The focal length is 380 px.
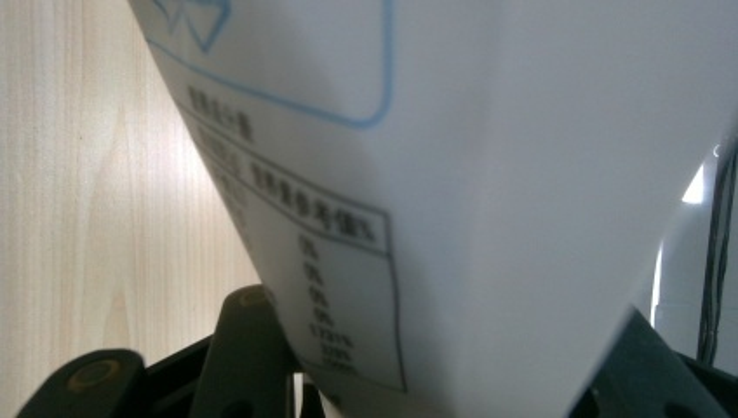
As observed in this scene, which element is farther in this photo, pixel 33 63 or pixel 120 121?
pixel 120 121

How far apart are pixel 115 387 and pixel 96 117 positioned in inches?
5.88

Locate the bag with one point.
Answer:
[477, 175]

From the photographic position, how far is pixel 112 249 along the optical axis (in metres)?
0.18

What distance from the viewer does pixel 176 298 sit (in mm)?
248

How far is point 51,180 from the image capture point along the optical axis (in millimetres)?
147

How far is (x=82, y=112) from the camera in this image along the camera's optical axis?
6.26 inches

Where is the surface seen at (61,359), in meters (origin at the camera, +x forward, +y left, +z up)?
(0.159, 0.130, -0.064)

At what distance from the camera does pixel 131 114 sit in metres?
0.19

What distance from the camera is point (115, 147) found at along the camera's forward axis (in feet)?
0.59

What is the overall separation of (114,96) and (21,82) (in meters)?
0.04

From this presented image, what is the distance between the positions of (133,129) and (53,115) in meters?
0.05

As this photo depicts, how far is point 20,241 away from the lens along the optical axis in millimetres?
137

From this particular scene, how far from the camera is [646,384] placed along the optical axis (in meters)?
0.06

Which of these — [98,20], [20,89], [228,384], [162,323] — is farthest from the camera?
[162,323]

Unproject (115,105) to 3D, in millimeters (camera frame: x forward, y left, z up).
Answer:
(178, 120, 49)

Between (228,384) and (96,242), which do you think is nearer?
(228,384)

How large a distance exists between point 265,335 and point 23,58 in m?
0.14
